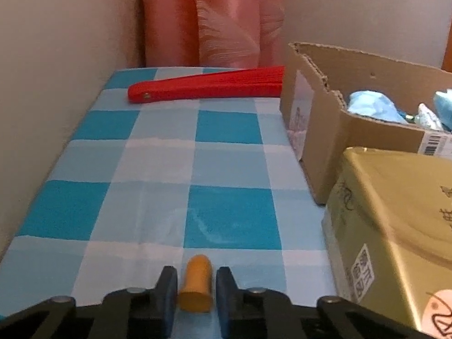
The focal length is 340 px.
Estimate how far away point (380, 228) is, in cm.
11.8
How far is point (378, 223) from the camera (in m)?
0.12
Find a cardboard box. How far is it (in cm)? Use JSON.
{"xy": [339, 125], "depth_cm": 17.2}
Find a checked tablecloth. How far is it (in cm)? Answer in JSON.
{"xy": [156, 161], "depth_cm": 25.1}
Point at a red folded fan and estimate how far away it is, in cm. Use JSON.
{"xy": [206, 88], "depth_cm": 33.2}
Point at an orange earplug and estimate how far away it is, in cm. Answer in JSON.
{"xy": [196, 284], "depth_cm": 15.1}
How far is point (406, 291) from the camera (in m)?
0.09
